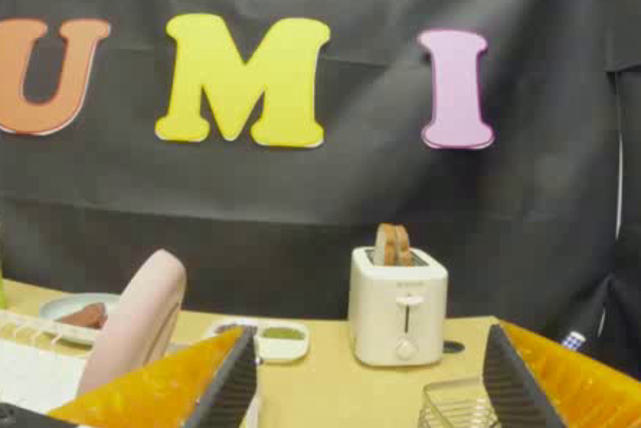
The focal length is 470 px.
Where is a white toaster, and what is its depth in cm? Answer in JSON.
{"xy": [396, 294], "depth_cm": 58.6}
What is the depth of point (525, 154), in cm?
103.0
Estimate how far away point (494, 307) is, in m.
0.975
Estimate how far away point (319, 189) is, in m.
0.931
